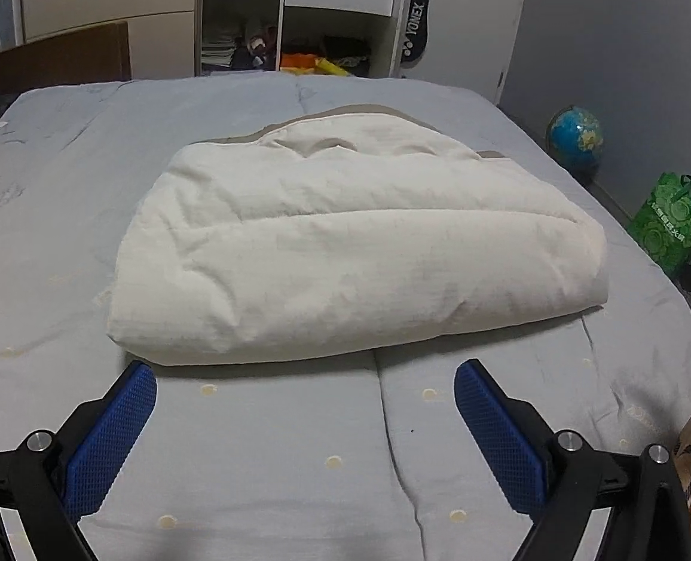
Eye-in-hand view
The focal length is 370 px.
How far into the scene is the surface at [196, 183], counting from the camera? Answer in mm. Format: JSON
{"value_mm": 307}
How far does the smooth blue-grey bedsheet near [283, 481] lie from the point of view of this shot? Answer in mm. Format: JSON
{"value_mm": 228}
